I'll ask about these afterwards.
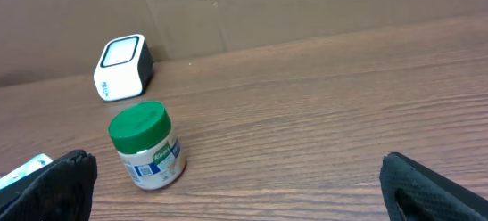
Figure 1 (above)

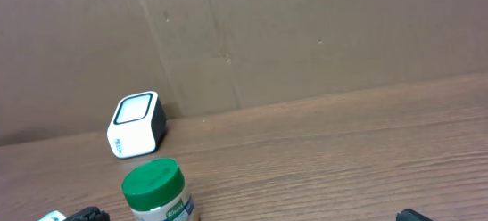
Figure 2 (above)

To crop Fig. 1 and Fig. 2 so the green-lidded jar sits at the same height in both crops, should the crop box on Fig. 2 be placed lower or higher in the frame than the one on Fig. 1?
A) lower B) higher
A)
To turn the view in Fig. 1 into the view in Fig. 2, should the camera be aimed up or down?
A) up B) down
A)
